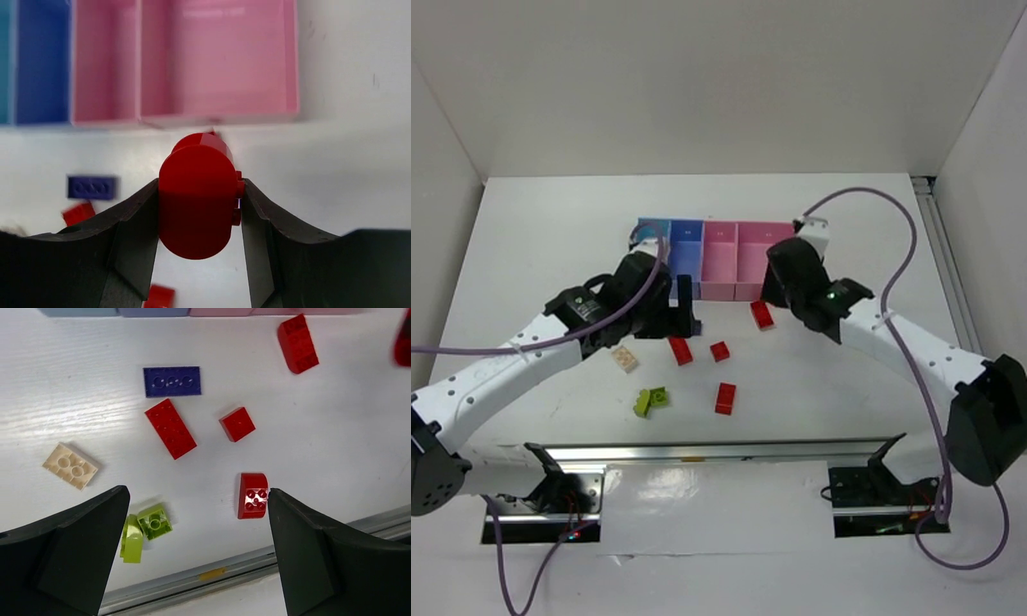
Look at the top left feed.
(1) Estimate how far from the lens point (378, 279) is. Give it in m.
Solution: 0.030 metres
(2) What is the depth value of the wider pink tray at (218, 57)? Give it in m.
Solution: 0.298 metres
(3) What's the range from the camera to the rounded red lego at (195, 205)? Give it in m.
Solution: 0.127 metres
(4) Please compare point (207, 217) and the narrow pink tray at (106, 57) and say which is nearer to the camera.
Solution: point (207, 217)
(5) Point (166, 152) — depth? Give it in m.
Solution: 0.310 metres
